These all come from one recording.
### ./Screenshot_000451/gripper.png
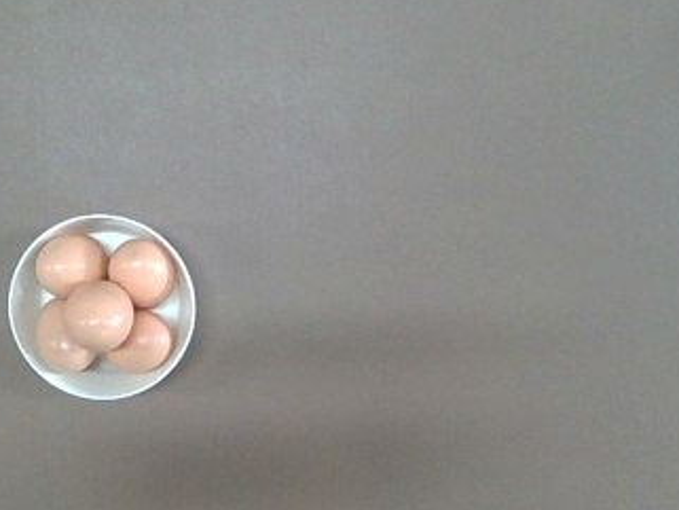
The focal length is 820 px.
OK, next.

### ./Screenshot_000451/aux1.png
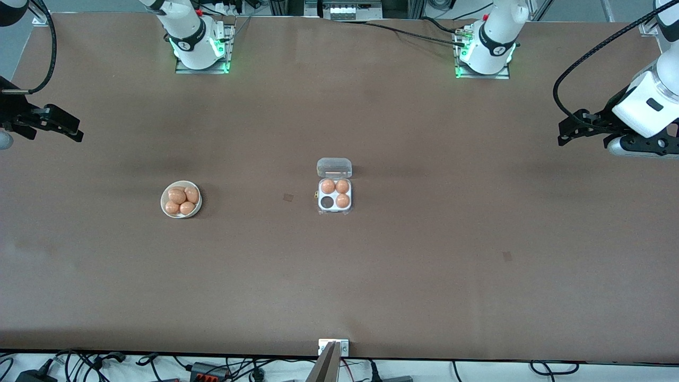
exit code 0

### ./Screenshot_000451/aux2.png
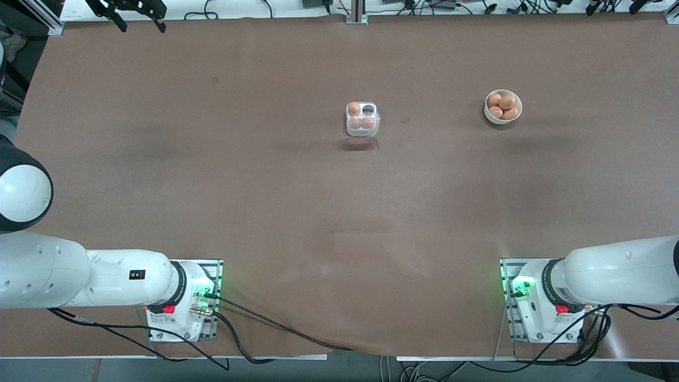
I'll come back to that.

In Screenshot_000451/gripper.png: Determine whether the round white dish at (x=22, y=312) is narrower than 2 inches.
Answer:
No.
